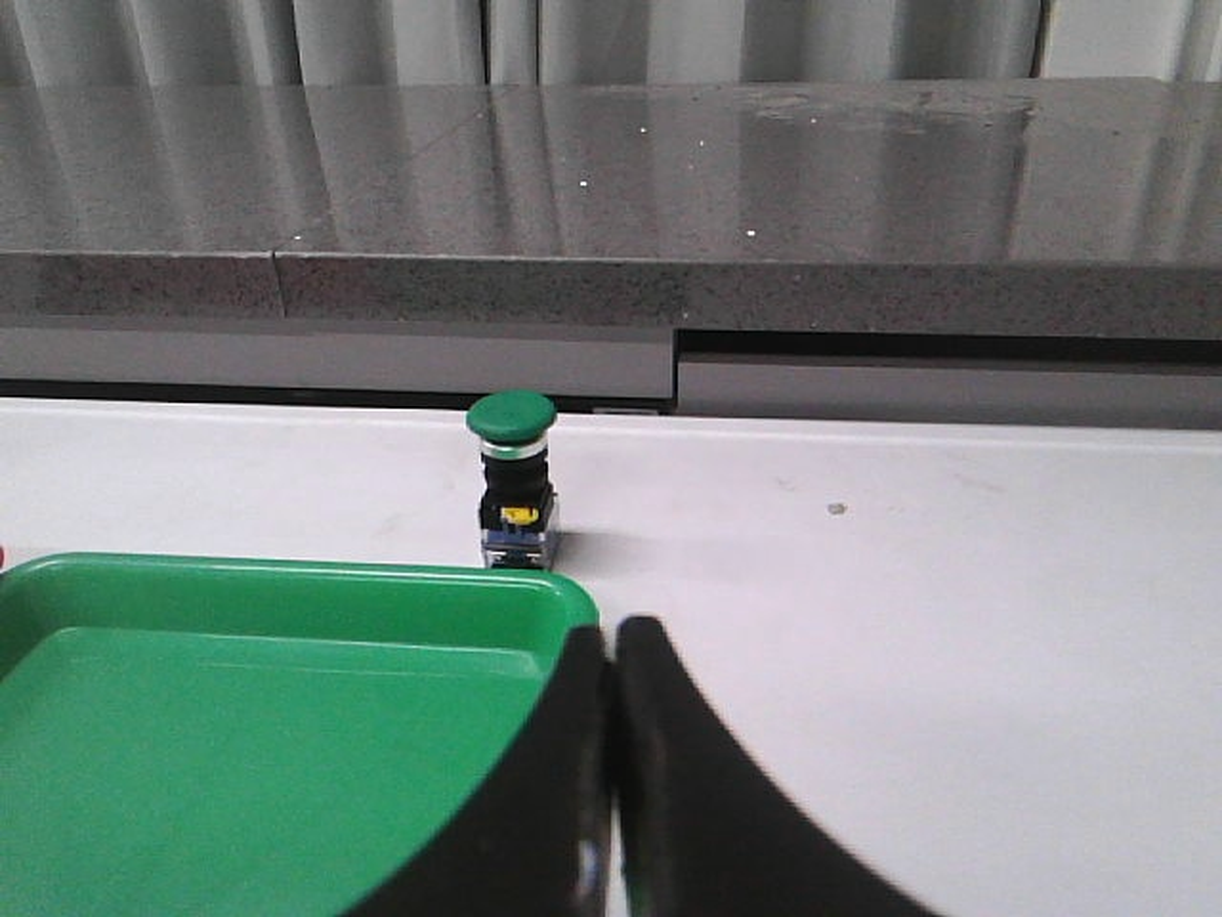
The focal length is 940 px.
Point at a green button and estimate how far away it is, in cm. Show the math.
Location: (506, 419)
Edge pixels: (466, 417), (554, 417)
Apparent size = 554 - 466 = 88 px
Physical size ~ 3.7 cm
Distance from the camera = focal length * physical size / apparent size = 940 * 3.7 / 88 = 39.5 cm
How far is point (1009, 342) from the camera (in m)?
0.520
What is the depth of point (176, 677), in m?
0.369
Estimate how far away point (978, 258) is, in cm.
48.6
